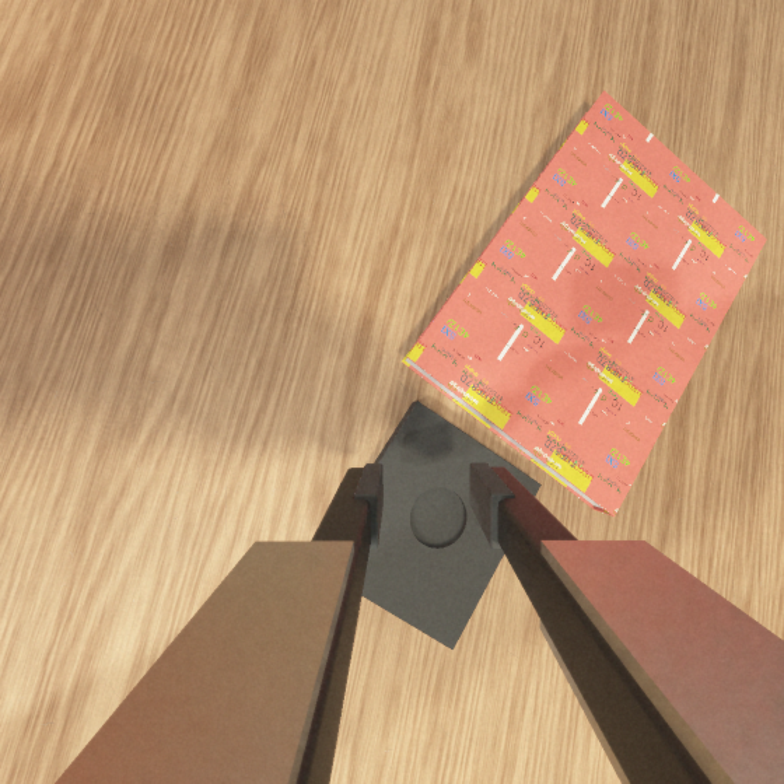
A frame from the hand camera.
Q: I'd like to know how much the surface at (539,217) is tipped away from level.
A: 0°.
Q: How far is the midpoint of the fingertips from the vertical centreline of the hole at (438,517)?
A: 1.3 inches.
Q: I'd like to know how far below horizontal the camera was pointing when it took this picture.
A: 79°.
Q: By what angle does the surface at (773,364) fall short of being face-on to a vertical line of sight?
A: 0°.
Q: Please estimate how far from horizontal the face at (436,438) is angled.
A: 0°.
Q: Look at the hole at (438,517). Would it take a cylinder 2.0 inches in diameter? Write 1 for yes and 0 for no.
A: 0
